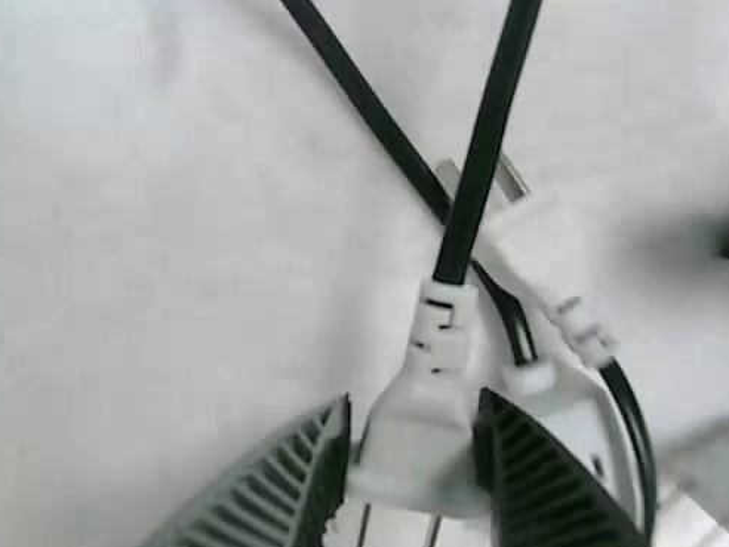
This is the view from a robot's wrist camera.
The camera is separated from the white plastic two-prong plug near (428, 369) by 122 millimetres.
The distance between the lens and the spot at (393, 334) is 158 millimetres.
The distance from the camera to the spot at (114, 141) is 142 millimetres.
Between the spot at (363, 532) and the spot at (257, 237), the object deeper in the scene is the spot at (363, 532).
